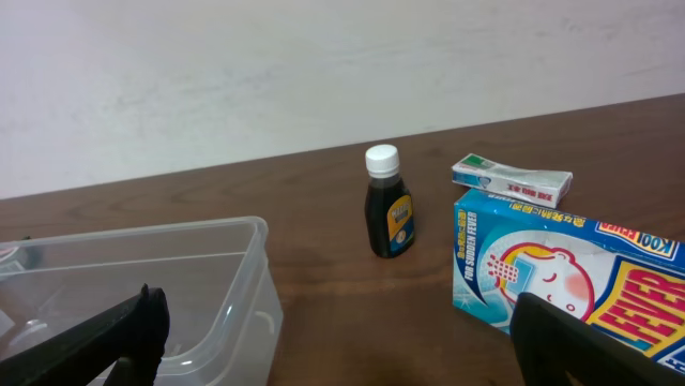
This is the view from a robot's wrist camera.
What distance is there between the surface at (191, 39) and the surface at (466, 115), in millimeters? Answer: 460 mm
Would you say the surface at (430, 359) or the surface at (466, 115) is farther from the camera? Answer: the surface at (466, 115)
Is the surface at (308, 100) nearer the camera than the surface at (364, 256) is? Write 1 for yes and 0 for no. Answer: 0
